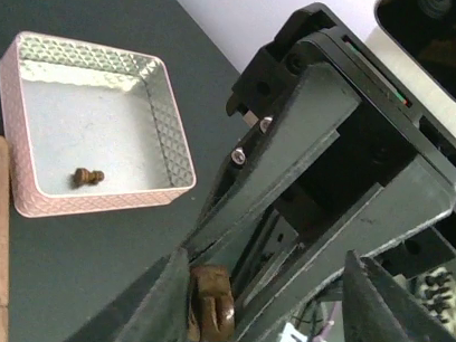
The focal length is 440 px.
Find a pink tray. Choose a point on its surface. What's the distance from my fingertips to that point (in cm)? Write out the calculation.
Where the fingertips would meet: pixel (267, 278), depth ≈ 9.6 cm
Pink tray: pixel (29, 197), depth ≈ 37.0 cm
Ahead = object depth - fingertip depth = 37.0 - 9.6 = 27.4 cm
Right of the fingertips ≈ -20.1 cm
Down from the fingertips ≈ 2.7 cm
Total distance = √(ahead² + right² + down²) = √(27.4² + (-20.1)² + 2.7²) = 34.1 cm
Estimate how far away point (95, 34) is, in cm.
54.8
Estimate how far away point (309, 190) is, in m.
0.17
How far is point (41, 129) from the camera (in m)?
0.44
